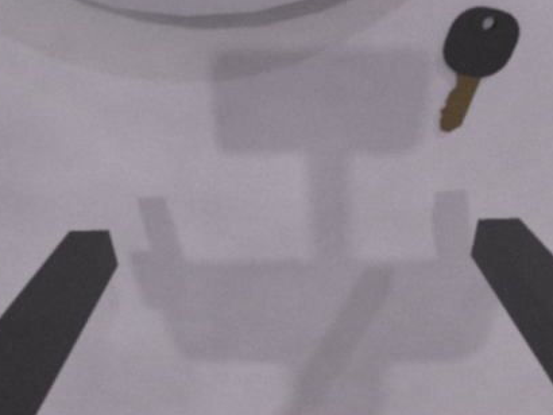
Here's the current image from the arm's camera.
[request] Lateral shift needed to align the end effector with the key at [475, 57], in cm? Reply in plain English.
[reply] The left-right offset of the key at [475, 57] with respect to the end effector is 5.5 centimeters to the right.
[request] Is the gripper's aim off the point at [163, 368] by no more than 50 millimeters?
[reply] No.
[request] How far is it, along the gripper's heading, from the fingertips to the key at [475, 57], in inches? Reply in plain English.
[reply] The forward distance from the fingertips along the gripper's pointing direction to the key at [475, 57] is 1.3 inches.
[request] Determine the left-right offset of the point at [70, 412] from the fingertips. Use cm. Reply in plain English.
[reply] I need to move sideways to line up with the point at [70, 412], and the move is 12.1 centimeters to the left.
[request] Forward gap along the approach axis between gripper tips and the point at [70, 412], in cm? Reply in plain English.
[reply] Along the gripper's pointing direction, the point at [70, 412] lies ahead of the fingertips by 5.1 centimeters.
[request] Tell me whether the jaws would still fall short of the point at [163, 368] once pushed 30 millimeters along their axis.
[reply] Yes.
